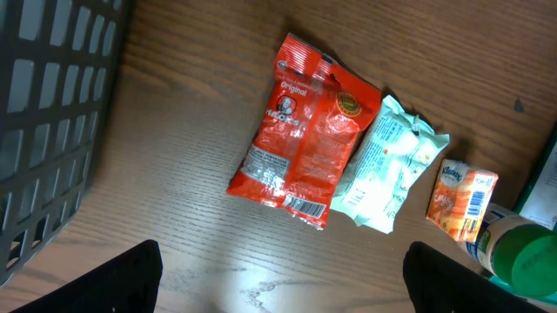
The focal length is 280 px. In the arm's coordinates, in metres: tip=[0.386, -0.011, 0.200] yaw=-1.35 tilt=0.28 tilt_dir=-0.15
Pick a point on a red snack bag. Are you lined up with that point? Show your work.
Red snack bag: at (324, 104)
Spot straight below the gripper: (259, 156)
Offset right in the picture ~ 0.059 m
Offset up in the picture ~ 0.048 m
Picture right, in the arm's axes = (cos(yaw), sin(yaw)) = (cos(-1.35), sin(-1.35)) = (0.219, -0.976)
Picture up, in the arm's axes = (-sin(yaw), cos(yaw)) = (0.976, 0.219)
Move = offset right * picture right + offset up * picture up = 0.059 * (0.219, -0.976) + 0.048 * (0.976, 0.219) = (0.060, -0.047) m
Goal = tip + move = (0.386, -0.011) + (0.060, -0.047) = (0.446, -0.058) m
Length of the move = sqrt(0.060**2 + (-0.047)**2) = 0.076 m
Lined up (within 0.02 m)? 0.076 >= 0.02, so no
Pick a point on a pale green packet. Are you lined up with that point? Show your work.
Pale green packet: at (401, 148)
Spot straight below the gripper: (259, 156)
Offset right in the picture ~ 0.142 m
Offset up in the picture ~ 0.007 m
Picture right, in the arm's axes = (cos(yaw), sin(yaw)) = (cos(-1.35), sin(-1.35)) = (0.219, -0.976)
Picture up, in the arm's axes = (-sin(yaw), cos(yaw)) = (0.976, 0.219)
Move = offset right * picture right + offset up * picture up = 0.142 * (0.219, -0.976) + 0.007 * (0.976, 0.219) = (0.038, -0.137) m
Goal = tip + move = (0.386, -0.011) + (0.038, -0.137) = (0.424, -0.148) m
Length of the move = sqrt(0.038**2 + (-0.137)**2) = 0.142 m
Lined up (within 0.02 m)? 0.142 >= 0.02, so no
